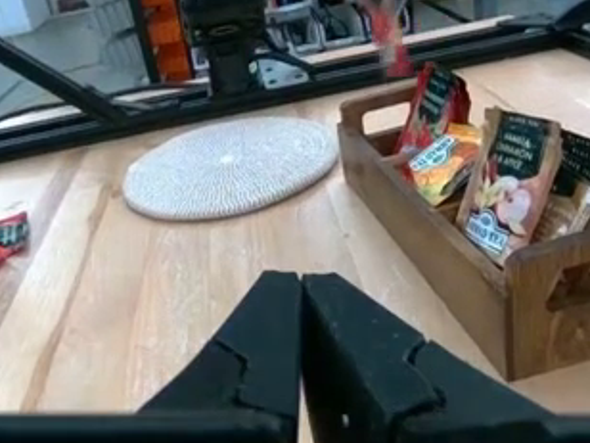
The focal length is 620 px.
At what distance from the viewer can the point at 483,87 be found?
2.141 ft

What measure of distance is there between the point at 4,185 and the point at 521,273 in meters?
0.520

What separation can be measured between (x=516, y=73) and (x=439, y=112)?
0.929ft

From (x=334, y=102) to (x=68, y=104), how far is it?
12.85 inches

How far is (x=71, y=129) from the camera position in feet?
2.219

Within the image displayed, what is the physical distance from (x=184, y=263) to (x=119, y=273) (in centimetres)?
4.7

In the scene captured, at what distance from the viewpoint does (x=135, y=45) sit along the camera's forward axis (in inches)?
101.60

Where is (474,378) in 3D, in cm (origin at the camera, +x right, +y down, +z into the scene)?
(1.9, 1.7, 6.9)

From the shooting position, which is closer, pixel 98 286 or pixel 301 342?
pixel 301 342

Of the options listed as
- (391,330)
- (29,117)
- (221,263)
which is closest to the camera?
(391,330)

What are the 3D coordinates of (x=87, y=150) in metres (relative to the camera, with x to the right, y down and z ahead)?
(-0.229, -0.077, 0.664)

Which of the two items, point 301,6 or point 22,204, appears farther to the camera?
point 301,6

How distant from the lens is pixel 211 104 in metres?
0.687

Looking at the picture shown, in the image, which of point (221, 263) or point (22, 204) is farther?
point (22, 204)

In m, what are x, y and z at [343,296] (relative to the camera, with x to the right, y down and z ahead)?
(0.007, 0.011, 0.094)

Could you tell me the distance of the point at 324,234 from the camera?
0.441m

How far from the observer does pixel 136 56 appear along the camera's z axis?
8.544 ft

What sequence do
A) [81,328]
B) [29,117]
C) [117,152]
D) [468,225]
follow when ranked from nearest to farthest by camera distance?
[468,225]
[81,328]
[117,152]
[29,117]

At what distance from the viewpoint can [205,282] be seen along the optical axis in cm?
41.0

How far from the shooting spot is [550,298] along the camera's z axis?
0.979ft

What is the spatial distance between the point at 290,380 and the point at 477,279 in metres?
0.254

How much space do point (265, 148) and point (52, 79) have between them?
272 mm

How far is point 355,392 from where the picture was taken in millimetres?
75
